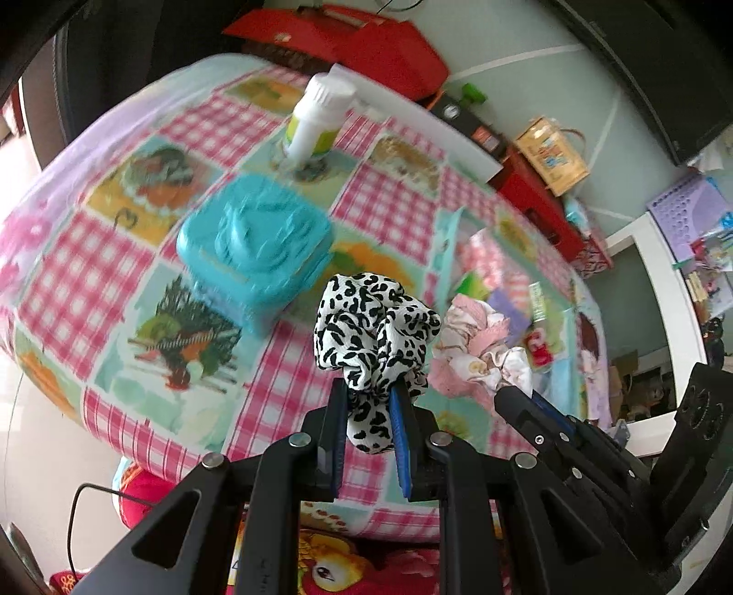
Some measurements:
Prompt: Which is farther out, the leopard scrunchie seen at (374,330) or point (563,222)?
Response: Point (563,222).

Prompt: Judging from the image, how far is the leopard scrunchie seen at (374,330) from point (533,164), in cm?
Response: 77.2 centimetres.

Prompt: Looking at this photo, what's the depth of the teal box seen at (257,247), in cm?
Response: 13.8 centimetres.

